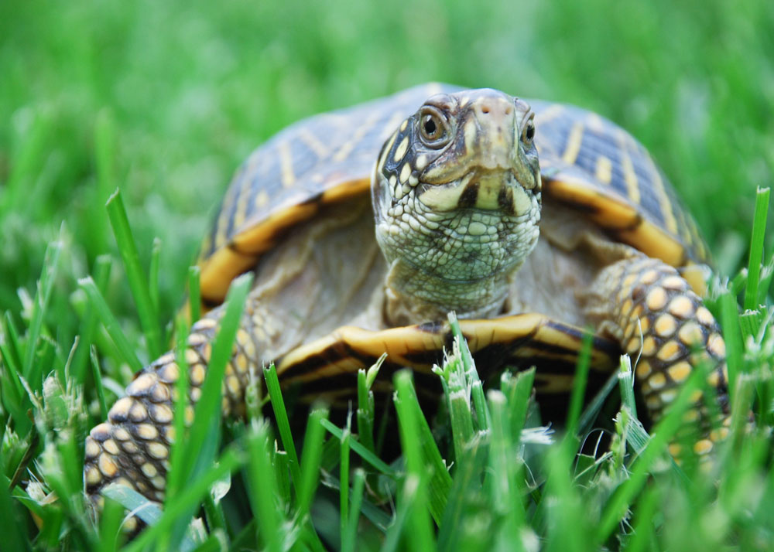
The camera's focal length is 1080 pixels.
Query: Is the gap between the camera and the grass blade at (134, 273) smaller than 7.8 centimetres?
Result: nope
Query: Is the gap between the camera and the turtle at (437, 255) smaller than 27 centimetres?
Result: yep
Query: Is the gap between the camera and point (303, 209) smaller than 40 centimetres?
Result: yep
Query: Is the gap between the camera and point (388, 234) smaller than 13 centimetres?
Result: nope
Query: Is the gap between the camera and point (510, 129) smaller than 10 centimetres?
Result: nope
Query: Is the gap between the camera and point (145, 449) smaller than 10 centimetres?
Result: nope
